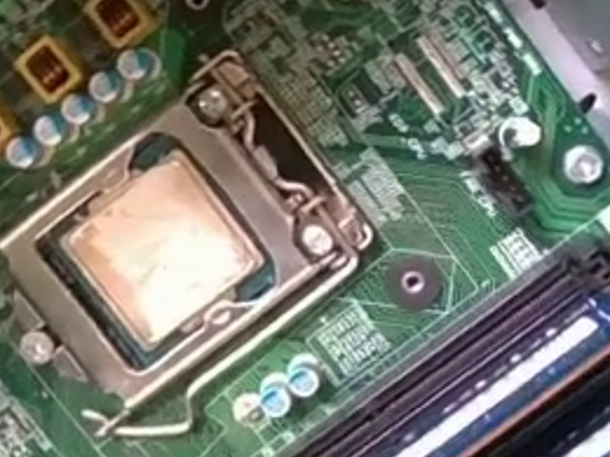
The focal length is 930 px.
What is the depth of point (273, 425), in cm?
20.3
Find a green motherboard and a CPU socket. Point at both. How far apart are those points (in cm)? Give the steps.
Green motherboard: at (202, 127), depth ≈ 19.1 cm
CPU socket: at (212, 226), depth ≈ 19.3 cm
Difference in the image plane ≈ 2.0 cm
Depth difference = 19.3 - 19.1 = 0.2 cm
Distance = sqrt(difference in the image plane^2 + depth difference^2) = sqrt(2.0^2 + 0.2^2) = 2.0 cm
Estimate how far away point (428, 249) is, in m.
0.199
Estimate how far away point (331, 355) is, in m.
0.202
